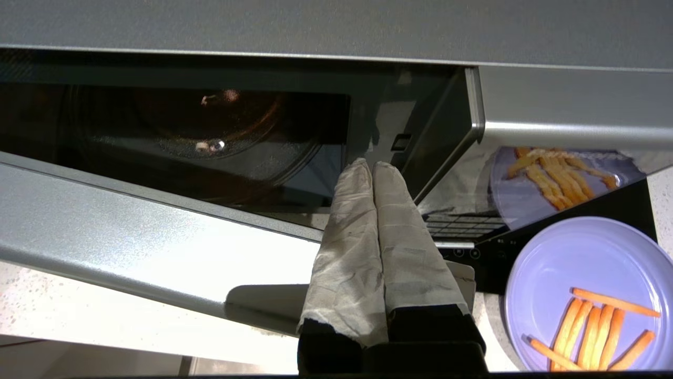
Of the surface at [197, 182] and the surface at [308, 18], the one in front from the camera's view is the surface at [308, 18].
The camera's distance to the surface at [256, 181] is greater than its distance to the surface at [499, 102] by 22.4 cm.
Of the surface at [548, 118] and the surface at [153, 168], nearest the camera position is the surface at [548, 118].
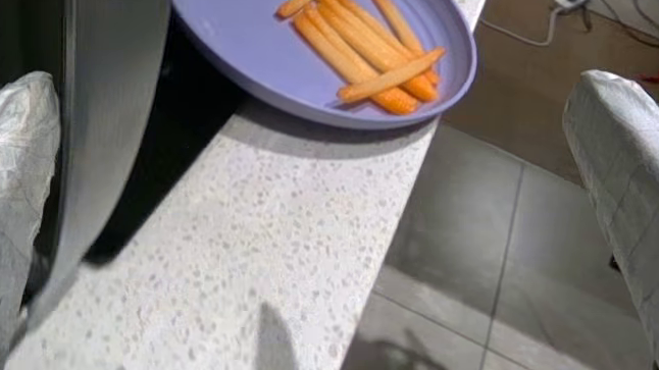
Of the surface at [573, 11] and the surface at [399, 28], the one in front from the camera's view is the surface at [399, 28].
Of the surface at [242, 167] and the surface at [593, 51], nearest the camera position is the surface at [242, 167].
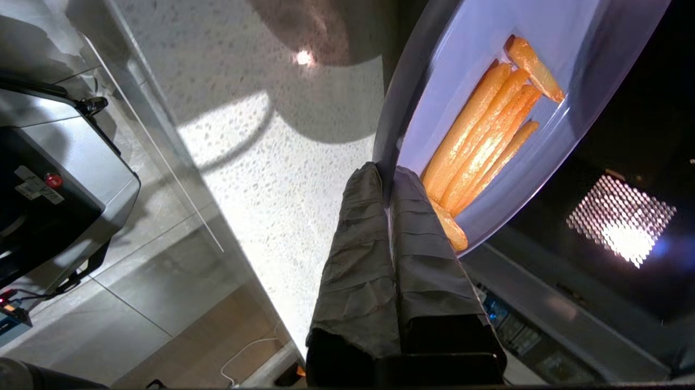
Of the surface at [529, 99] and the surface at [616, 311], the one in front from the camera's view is the surface at [529, 99].
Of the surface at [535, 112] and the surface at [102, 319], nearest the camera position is the surface at [535, 112].
